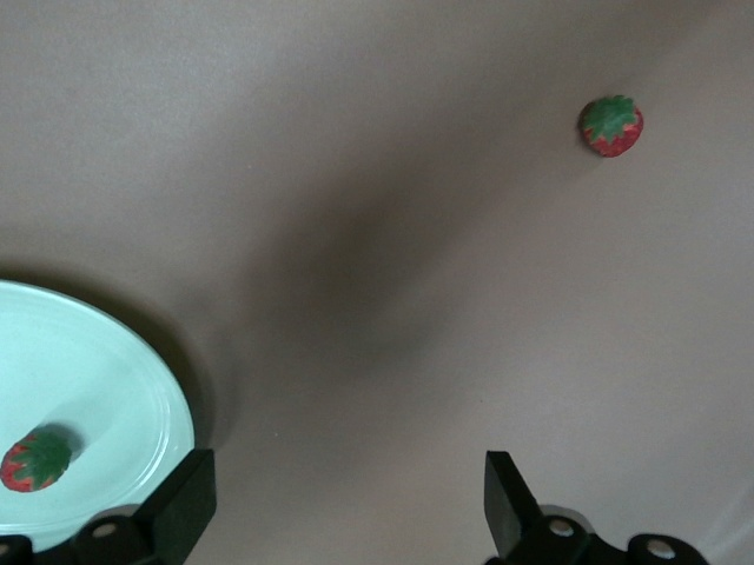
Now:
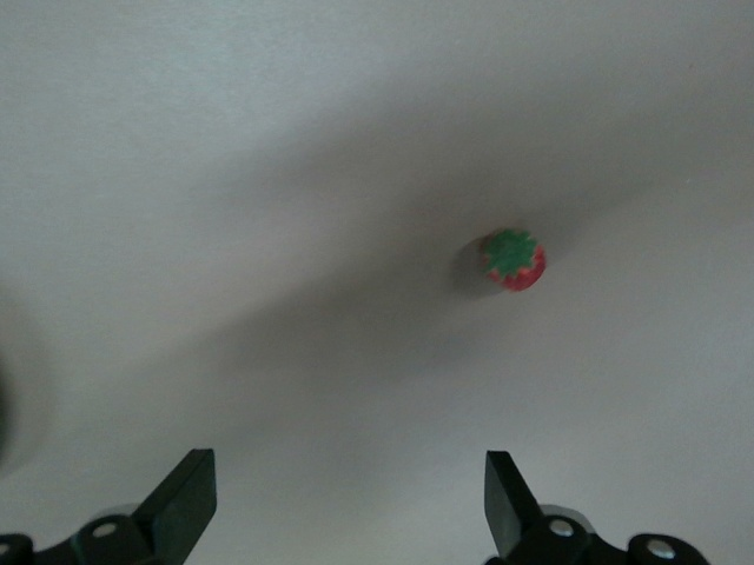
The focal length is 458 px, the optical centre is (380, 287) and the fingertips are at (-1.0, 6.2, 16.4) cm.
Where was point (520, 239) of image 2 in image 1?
[616, 102]
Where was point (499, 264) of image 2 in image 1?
[604, 129]
